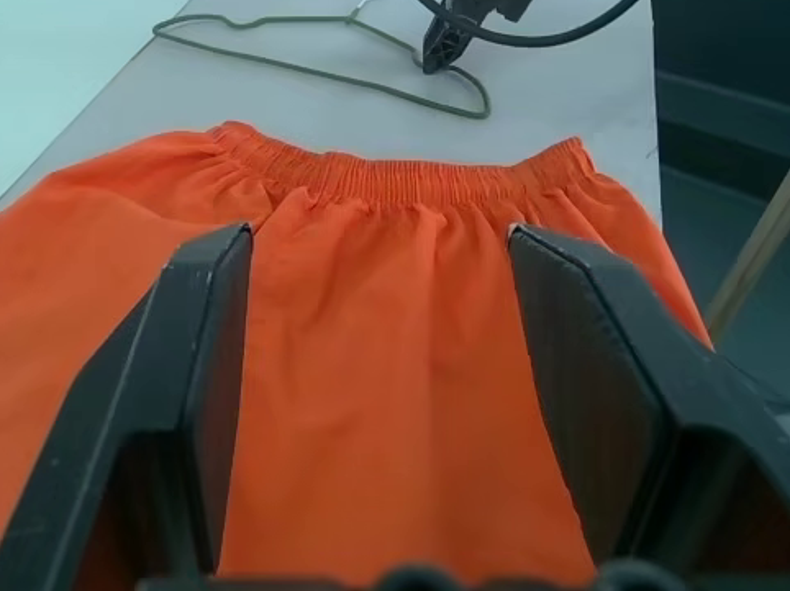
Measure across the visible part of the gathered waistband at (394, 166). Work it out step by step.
Real size ≈ 21.7 cm
Edges: (233, 160), (586, 175)
Apparent size = √((586 − 233)² + (175 − 160)²) = 353 px
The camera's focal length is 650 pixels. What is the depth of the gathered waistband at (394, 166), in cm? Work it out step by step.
Distance from the camera = focal length × real size / apparent size = 650 × 21.7 / 353 = 40.0 cm
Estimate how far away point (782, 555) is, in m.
0.060
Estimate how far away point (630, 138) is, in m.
0.425
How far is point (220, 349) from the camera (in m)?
0.073
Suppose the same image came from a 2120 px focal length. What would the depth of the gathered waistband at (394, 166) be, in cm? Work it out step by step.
Distance from the camera = focal length × real size / apparent size = 2120 × 21.7 / 353 = 130.3 cm
